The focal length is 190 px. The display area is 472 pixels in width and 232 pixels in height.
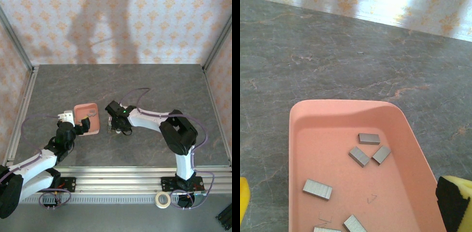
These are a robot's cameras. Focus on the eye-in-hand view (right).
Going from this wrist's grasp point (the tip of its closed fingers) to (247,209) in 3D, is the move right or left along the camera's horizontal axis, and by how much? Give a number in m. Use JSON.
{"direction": "left", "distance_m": 0.090}

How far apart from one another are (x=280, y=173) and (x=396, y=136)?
139 mm

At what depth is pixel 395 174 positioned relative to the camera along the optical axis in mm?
223

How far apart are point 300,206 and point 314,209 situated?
0.013 m

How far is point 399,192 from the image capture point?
0.210 meters

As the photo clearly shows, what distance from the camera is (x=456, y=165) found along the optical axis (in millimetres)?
259

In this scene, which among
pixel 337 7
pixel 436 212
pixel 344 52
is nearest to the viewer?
pixel 436 212

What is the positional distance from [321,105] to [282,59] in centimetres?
15.1

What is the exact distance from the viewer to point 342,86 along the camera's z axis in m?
0.303

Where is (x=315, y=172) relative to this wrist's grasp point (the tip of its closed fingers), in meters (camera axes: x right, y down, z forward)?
(-0.036, 0.025, 0.105)

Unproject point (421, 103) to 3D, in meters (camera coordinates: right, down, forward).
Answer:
(0.108, -0.020, 0.326)

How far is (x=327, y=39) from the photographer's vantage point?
387 millimetres

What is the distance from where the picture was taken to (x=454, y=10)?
512 mm

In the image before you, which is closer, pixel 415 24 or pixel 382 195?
pixel 382 195

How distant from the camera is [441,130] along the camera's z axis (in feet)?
0.968

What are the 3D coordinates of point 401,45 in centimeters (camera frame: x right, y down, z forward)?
(10.4, -16.3, 45.1)

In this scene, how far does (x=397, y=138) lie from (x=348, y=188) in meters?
0.084

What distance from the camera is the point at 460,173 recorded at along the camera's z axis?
251mm

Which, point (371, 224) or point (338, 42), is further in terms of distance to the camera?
point (338, 42)

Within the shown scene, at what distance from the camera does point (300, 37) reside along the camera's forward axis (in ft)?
1.205

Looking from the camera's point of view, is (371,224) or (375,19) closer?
(371,224)

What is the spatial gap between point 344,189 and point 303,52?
25.3 centimetres

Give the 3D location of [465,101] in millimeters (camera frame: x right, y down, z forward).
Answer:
(198, -26, 363)

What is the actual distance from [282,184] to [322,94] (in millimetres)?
140

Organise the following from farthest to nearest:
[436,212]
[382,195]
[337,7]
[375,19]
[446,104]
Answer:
[375,19], [337,7], [446,104], [382,195], [436,212]

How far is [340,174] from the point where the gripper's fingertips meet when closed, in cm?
11.5

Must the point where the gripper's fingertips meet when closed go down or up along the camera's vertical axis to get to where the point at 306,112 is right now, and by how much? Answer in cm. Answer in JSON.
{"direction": "up", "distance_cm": 3.9}
